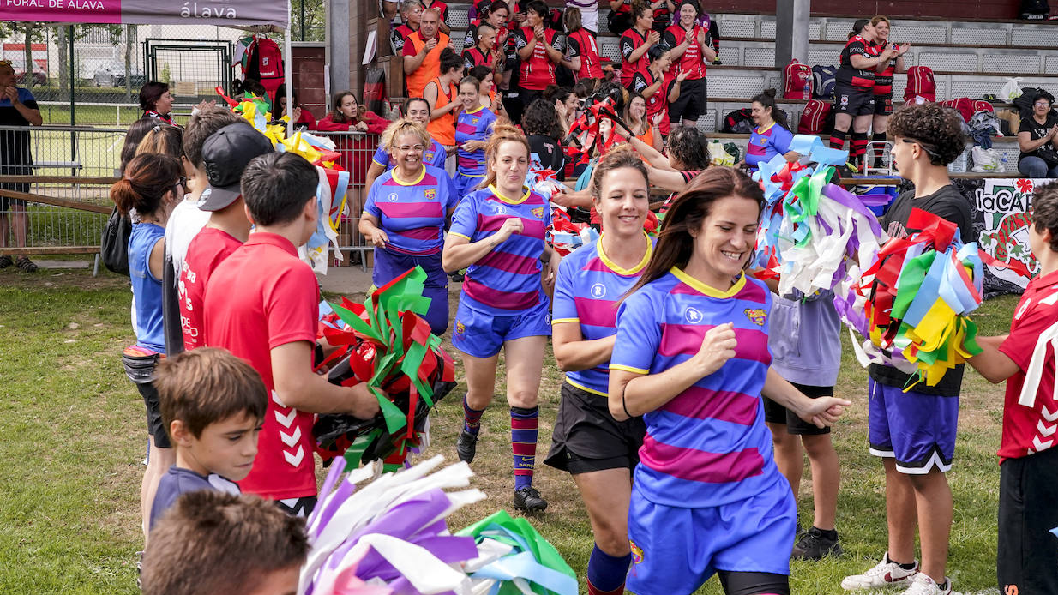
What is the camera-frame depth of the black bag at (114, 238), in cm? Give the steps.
Edge pixels: (117, 209), (113, 272)
Real size across the view ~ 26.8 cm
Apparent size = sqrt((117 - 113)**2 + (272 - 209)**2) = 63 px
Focal length ~ 1080 px
Distance from the camera = focal length * real size / apparent size = 1080 * 26.8 / 63 = 459.4 cm
